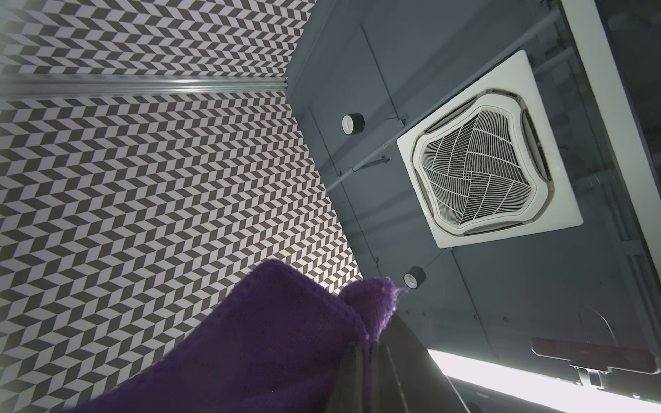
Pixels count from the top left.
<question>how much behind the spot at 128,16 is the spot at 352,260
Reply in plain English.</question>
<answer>Around 433 mm deeper.</answer>
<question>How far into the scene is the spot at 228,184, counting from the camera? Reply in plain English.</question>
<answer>About 705 mm.</answer>
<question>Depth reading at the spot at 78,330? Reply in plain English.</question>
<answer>The depth is 489 mm.</answer>
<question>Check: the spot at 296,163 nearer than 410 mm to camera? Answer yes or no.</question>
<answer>No.</answer>
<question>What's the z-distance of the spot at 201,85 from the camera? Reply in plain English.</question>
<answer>686 mm, roughly.</answer>
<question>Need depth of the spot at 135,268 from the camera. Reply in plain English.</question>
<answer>The spot at 135,268 sits about 559 mm away.</answer>
